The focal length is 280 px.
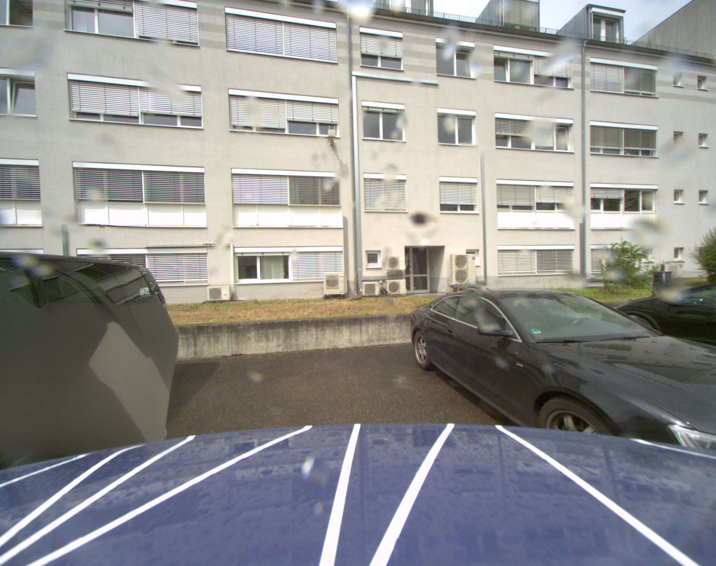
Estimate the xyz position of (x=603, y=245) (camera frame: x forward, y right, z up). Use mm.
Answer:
(13814, 12244, 1851)

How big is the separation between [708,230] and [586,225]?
8055 mm

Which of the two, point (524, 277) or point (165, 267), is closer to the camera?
point (165, 267)

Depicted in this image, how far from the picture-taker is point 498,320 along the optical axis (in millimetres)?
2993

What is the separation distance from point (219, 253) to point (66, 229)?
503 centimetres

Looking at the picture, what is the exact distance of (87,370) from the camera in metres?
2.77

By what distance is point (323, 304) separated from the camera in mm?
10371

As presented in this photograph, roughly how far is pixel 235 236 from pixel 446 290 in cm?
907

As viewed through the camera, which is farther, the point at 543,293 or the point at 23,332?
the point at 543,293

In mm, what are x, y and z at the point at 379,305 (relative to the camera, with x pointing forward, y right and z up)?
(10037, 765, -819)

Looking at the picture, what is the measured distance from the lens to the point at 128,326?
3547mm

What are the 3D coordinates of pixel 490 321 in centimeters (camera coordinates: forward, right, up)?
(295, 141, -42)

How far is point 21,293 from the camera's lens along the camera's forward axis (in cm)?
233

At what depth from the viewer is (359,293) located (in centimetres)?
1159

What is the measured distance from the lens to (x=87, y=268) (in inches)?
389

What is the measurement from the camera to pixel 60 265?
9.68m

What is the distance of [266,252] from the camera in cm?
1091

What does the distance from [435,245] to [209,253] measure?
362 inches

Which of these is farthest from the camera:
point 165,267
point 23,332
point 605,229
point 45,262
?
point 605,229

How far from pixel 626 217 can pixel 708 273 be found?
4485mm

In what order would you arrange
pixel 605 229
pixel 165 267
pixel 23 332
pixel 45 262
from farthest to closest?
pixel 605 229, pixel 45 262, pixel 165 267, pixel 23 332

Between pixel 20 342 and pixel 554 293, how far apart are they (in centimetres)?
1344
